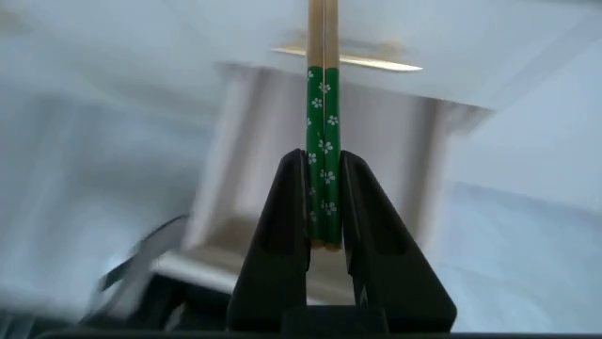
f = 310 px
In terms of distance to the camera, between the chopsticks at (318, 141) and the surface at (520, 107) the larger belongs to the surface at (520, 107).
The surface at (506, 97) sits 15.2 inches from the camera.
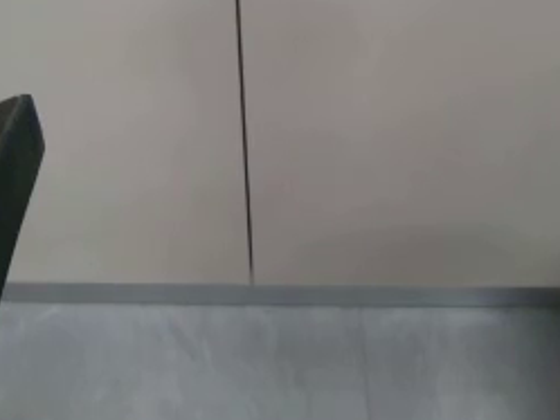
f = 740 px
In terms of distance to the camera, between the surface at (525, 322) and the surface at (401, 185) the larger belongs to the surface at (525, 322).
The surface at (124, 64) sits 21.5 inches from the camera.
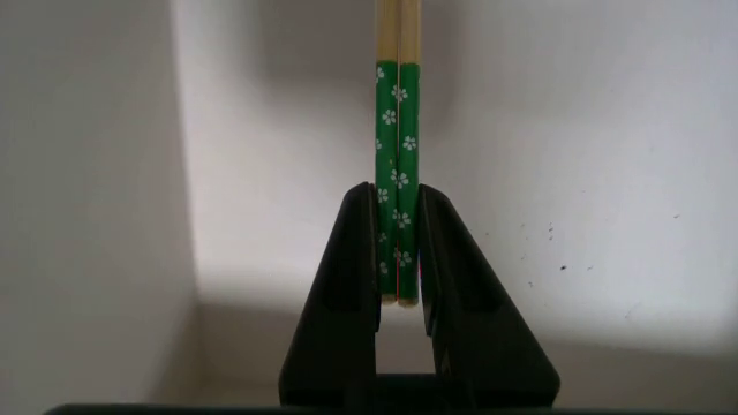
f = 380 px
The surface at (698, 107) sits 6.3 inches from the camera.
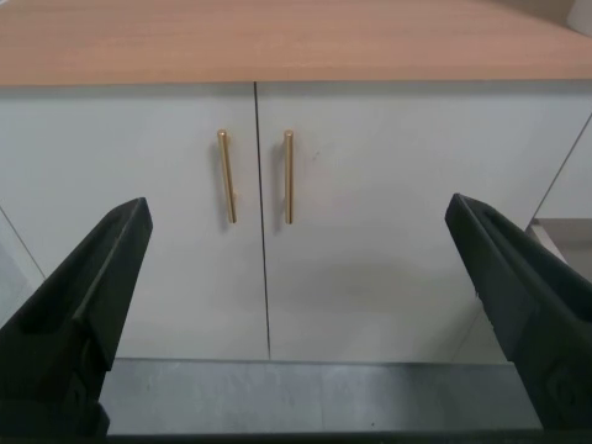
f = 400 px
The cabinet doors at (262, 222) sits 23.6 inches from the camera.
